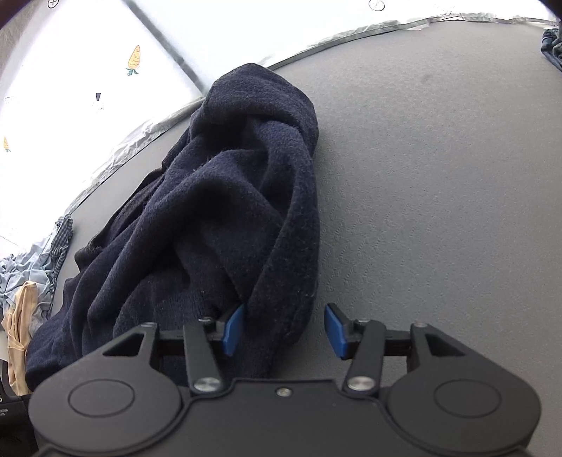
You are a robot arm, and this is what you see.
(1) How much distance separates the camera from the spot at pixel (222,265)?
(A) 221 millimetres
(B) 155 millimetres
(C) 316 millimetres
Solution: B
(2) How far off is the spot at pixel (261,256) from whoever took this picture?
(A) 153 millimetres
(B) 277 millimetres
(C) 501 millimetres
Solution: A
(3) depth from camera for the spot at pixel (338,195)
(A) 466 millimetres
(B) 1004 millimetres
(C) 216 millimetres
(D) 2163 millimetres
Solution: C
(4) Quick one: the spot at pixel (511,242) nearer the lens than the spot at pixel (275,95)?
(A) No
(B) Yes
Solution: B
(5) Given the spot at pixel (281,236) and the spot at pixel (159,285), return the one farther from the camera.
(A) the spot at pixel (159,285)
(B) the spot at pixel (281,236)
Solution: A
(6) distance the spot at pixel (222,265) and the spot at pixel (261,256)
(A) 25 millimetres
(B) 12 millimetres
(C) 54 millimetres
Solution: A
